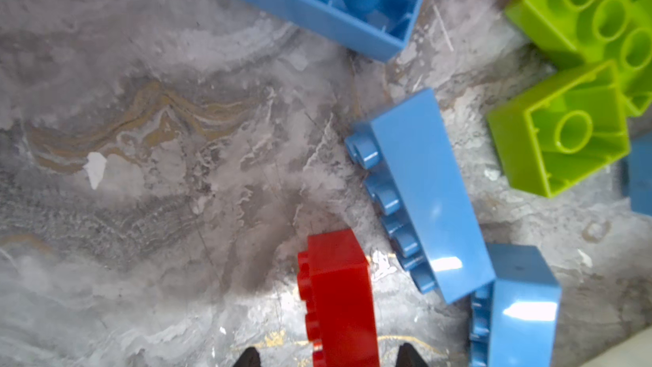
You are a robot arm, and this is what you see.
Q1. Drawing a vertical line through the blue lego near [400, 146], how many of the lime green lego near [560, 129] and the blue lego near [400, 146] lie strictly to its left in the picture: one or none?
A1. none

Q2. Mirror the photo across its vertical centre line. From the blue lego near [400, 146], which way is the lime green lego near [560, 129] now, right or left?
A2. left

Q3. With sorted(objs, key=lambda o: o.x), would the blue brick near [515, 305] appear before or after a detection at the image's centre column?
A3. after

